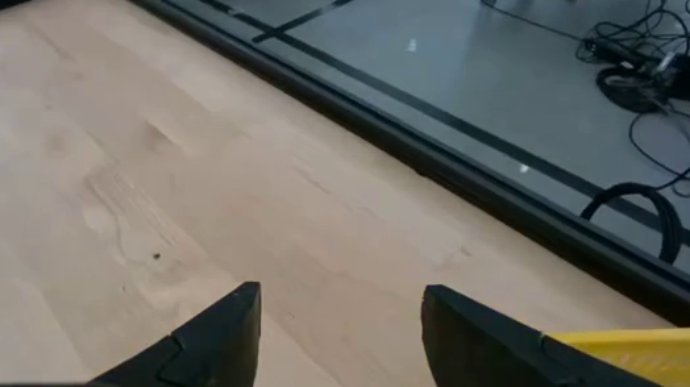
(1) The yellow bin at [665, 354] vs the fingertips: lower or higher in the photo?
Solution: Lower.
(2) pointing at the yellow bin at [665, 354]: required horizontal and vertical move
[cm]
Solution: 14.5 right, then 5.7 down
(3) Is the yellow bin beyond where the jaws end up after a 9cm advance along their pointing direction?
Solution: No.
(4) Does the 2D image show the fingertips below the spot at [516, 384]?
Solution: No.
